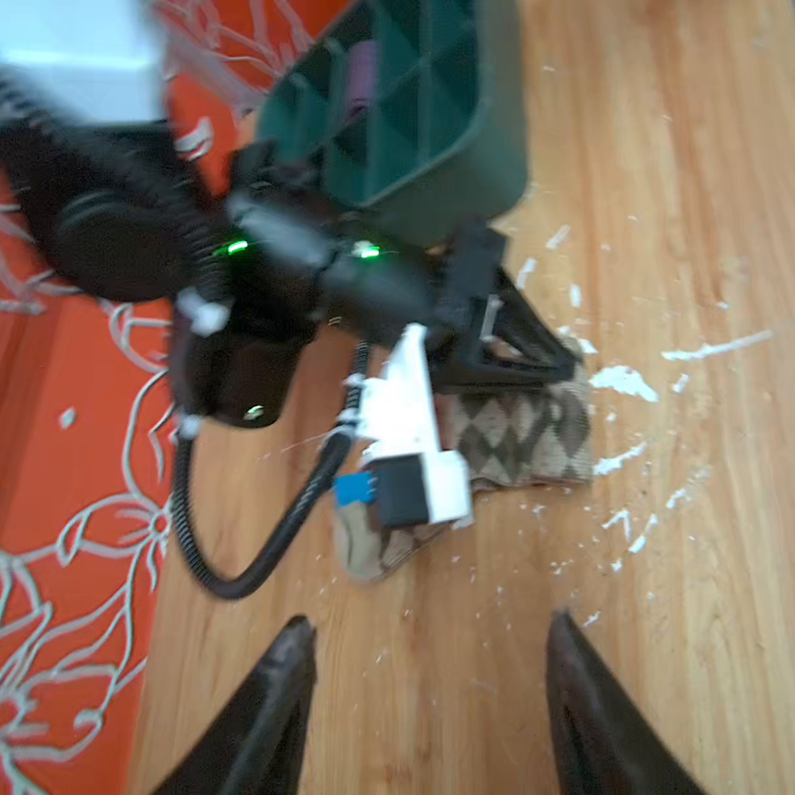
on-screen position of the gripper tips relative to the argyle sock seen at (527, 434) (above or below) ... Below.
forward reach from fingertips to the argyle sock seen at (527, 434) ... 7 in.
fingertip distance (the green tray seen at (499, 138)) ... 12 in.
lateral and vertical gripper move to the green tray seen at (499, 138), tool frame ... 2 in right / 4 in up.
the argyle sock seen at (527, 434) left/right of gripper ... Right.
